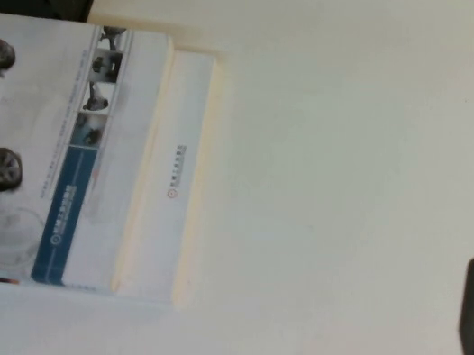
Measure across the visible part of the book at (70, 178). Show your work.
Actual span ≈ 19.4 cm
Edges: (58, 284), (88, 24)
Span in pixels = √((88 − 58)² + (284 − 24)²) = 262 px
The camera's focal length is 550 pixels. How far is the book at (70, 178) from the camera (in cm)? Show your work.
Depth = focal length × actual span / span in pixels = 550 × 19.4 / 262 = 40.7 cm
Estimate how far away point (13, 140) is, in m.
0.379
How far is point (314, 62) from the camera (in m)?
0.435
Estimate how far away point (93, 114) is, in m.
0.392
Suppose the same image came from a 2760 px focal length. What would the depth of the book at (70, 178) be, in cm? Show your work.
Depth = focal length × actual span / span in pixels = 2760 × 19.4 / 262 = 204.4 cm
